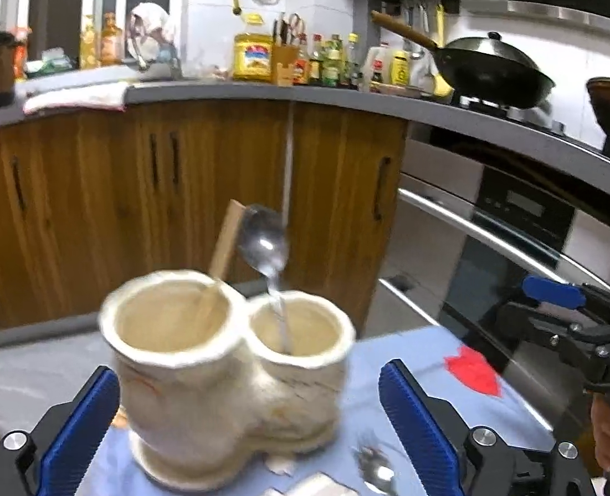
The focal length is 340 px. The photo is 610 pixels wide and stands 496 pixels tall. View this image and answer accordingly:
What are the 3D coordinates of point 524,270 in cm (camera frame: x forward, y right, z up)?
(49.1, 37.5, -2.9)

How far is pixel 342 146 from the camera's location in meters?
0.86

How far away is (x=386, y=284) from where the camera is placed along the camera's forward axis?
2.438 ft

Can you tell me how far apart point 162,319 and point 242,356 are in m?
0.06

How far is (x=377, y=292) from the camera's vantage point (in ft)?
2.75

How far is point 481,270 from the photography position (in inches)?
22.53

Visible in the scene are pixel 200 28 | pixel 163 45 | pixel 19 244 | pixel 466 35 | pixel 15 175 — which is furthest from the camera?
pixel 200 28

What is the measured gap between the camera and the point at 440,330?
1.460ft

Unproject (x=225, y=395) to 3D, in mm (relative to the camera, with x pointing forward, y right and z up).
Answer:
(176, -43, -83)

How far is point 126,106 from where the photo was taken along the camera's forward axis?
2.528 feet

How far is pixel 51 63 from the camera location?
971mm

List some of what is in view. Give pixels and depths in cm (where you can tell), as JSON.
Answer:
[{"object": "pale wooden stick", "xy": [225, 241]}, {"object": "cream double-cup utensil holder", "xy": [228, 379], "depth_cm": 17.6}, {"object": "black wok", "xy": [494, 69], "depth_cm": 63.6}, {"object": "grey counter", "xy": [223, 94], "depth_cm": 88.3}, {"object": "metal spoon", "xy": [264, 246], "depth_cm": 26.2}]

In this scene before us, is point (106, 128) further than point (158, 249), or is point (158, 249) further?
point (158, 249)

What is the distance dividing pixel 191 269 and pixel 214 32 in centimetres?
103.6

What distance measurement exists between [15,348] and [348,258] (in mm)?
1164

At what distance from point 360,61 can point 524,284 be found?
1.35m

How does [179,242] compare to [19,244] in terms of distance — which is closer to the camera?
[19,244]

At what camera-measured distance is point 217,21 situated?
1.24 m
